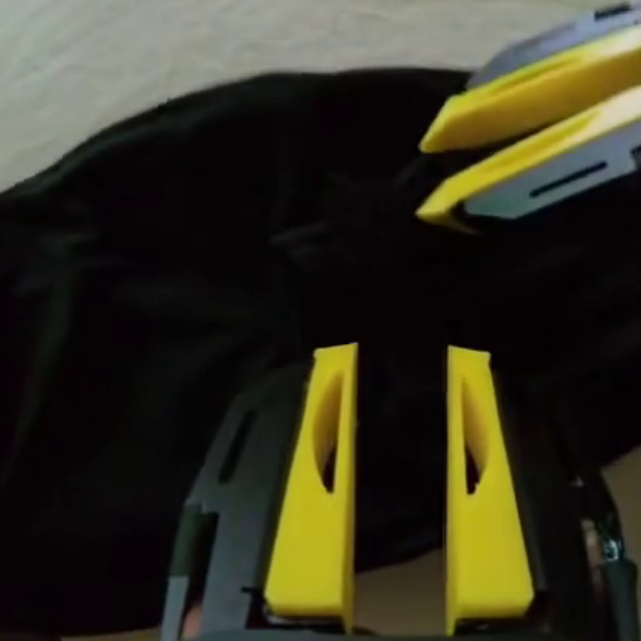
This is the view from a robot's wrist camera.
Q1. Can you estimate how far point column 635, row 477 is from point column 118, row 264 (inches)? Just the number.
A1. 15.1

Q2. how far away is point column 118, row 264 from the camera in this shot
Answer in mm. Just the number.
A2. 246

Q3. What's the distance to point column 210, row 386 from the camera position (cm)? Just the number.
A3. 23.9

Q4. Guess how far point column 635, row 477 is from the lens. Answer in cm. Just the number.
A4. 23.5

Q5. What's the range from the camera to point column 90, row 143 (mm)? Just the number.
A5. 252

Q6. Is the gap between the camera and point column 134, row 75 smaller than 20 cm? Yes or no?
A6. No.

